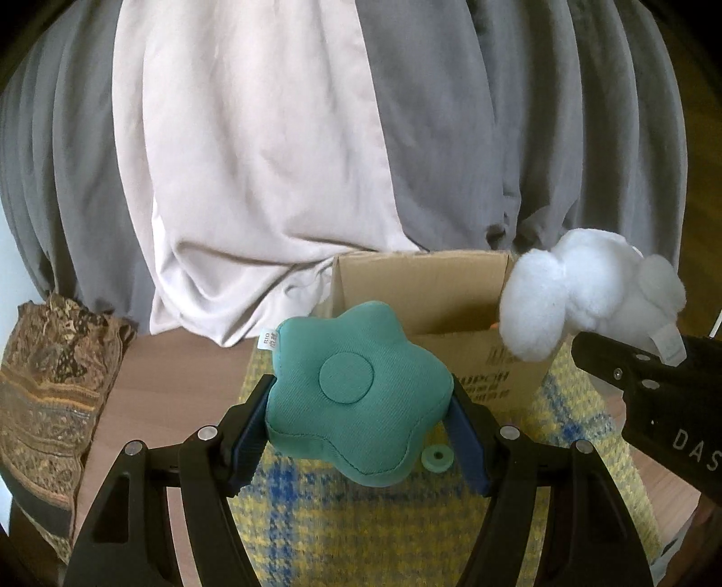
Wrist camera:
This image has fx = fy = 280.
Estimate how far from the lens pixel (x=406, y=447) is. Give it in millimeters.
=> 84 mm
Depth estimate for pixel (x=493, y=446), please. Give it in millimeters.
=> 69 mm
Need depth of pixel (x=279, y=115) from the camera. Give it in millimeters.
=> 304 mm
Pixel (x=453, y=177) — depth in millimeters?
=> 381 mm
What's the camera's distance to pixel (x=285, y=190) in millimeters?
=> 380 mm
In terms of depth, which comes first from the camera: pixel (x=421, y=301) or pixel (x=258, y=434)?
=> pixel (x=258, y=434)
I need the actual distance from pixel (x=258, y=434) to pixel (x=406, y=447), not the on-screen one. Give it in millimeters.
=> 52 mm
